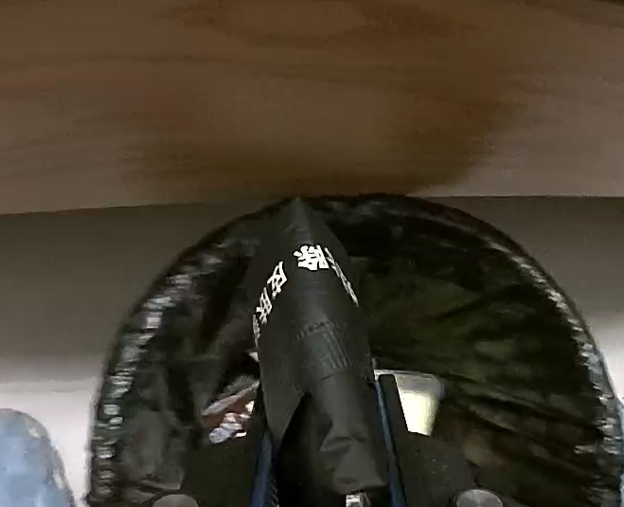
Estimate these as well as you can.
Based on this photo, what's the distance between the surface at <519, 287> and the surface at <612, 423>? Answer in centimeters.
9.6 cm

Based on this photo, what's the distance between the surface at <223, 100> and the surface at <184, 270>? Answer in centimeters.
9.8 cm

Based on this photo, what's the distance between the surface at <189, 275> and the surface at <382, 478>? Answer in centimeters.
20.3 cm

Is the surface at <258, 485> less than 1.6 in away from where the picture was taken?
no

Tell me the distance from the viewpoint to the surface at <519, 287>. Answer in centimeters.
31.3 cm

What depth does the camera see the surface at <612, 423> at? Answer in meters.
0.287 m

